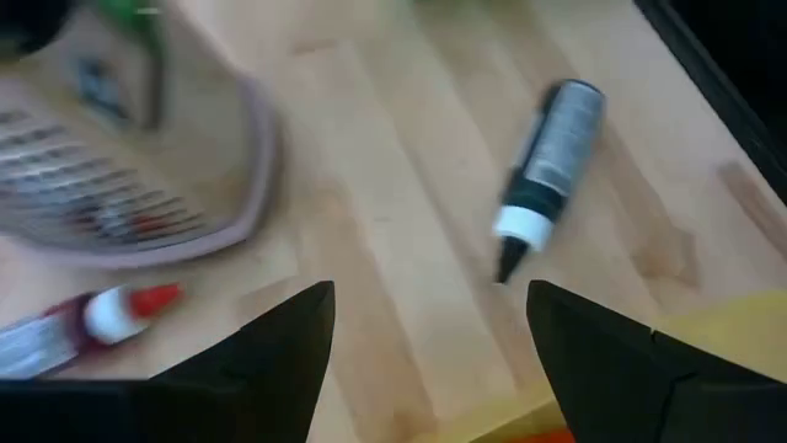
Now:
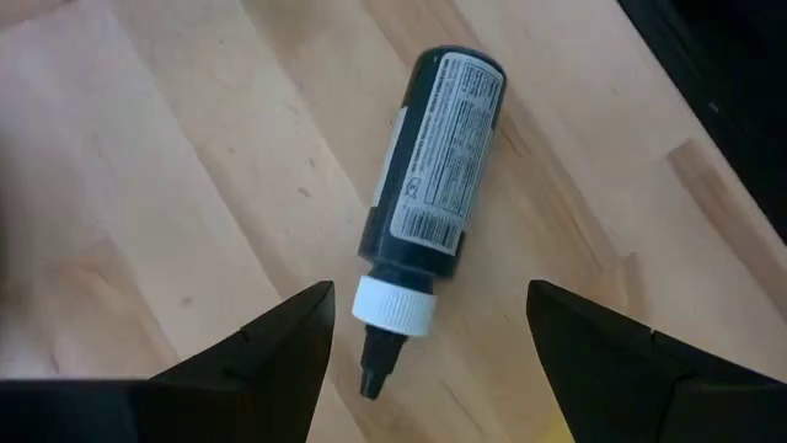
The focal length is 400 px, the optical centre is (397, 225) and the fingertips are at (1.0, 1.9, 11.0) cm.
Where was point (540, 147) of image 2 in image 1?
[622, 154]
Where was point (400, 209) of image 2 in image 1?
[534, 165]
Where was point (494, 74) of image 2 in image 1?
[597, 95]
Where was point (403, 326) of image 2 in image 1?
[529, 236]
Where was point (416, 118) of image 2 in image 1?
[546, 117]
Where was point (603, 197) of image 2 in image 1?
[667, 191]
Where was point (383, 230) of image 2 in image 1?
[522, 177]
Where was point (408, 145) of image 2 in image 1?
[540, 131]
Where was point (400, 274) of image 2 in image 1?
[531, 202]
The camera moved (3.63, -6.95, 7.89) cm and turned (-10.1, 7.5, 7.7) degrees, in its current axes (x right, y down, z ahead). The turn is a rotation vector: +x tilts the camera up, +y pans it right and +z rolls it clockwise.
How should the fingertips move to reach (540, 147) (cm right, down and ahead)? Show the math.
Match in image 1: (622, 154)
Lens distortion: small
With the camera's turn undone = (622, 154) rotated by (10.1, -7.5, -7.7) degrees = (551, 59)
Parallax in y = 59 − 147 = -88 px
Pixels from centre = 59 − 225 = -166 px
Depth = (focal length × move down − pixels from centre × move ahead) / parallax = (400 × (-6.95) − (-166) × 7.89) / (-88) = (-2780 − (-1309.74)) / (-88) = -1470.26 / (-88) = 16.7 cm
Right of the camera = (x − centre x) × depth / focal length = (540 − 397) × 16.7 / 400 = 6.0 cm
Down from the camera = (y − centre y) × depth / focal length = (147 − 225) × 16.7 / 400 = -3.3 cm
Offset = (right, down, depth) − fingertips = (6.0, -3.3, 16.7) − (1.0, 1.9, 11.0) = (5.0, -5.2, 5.7) cm
Between the fingers? no
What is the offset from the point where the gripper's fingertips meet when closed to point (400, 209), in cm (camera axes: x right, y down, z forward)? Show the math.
Match in image 1: (534, 165)
Lens distortion: small
With the camera's turn undone = (534, 165) rotated by (10.1, -7.5, -7.7) degrees = (469, 79)
Parallax in y = 79 − 209 = -130 px
Pixels from centre = 79 − 225 = -146 px
Depth = (focal length × move down − pixels from centre × move ahead) / parallax = (400 × (-6.95) − (-146) × 7.89) / (-130) = (-2780 − (-1151.94)) / (-130) = -1628.06 / (-130) = 12.5 cm
Right of the camera = (x − centre x) × depth / focal length = (400 − 397) × 12.5 / 400 = 0.1 cm
Down from the camera = (y − centre y) × depth / focal length = (209 − 225) × 12.5 / 400 = -0.5 cm
Offset = (right, down, depth) − fingertips = (0.1, -0.5, 12.5) − (1.0, 1.9, 11.0) = (-0.9, -2.4, 1.5) cm
Between the fingers? no
